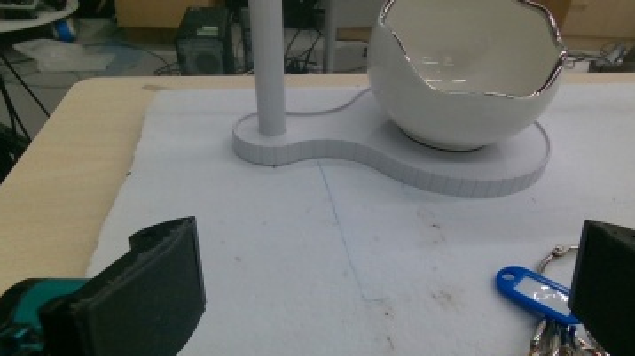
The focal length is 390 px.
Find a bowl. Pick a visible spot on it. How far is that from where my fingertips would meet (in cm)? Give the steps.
Where the fingertips would meet: at (380, 237), depth ≈ 11.4 cm
Bowl: at (465, 55), depth ≈ 31.5 cm
Ahead = object depth - fingertip depth = 31.5 - 11.4 = 20.1 cm
Right of the fingertips ≈ 8.7 cm
Down from the fingertips ≈ -13.7 cm
Straight-line distance = √(ahead² + right² + down²) = √(20.1² + 8.7² + (-13.7)²) = 25.8 cm
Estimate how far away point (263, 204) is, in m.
0.245
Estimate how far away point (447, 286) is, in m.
0.208
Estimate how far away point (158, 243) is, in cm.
7.2
